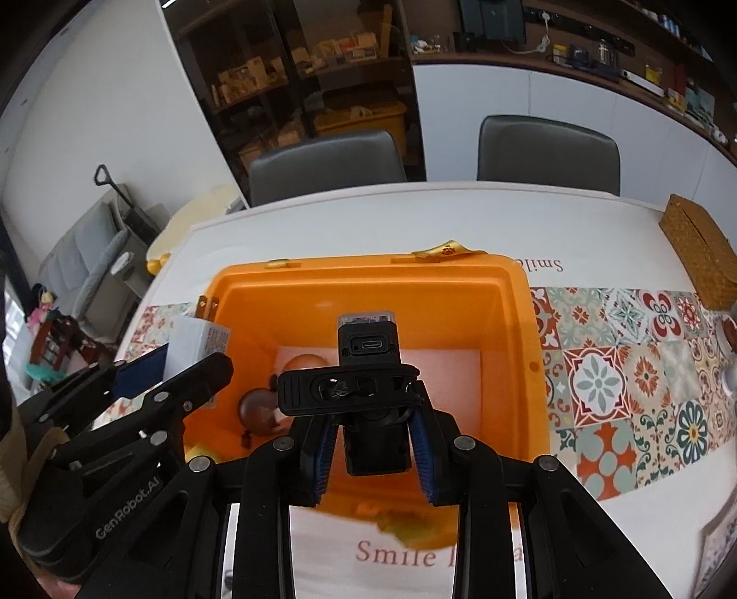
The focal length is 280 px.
Is point (132, 304) more remote from the camera than point (601, 376)? Write 1 for yes and 0 for no. 1
Find which of point (323, 249) and point (455, 435) lies farther from the camera. The farther one is point (323, 249).
Camera distance of point (582, 151)? Point (582, 151) sits about 42.7 centimetres away.
How far is point (455, 435) away from point (582, 151)? That's roughly 69.9 centimetres.
What's the distance between point (242, 296) and point (132, 304)? It comes to 207.4 centimetres.
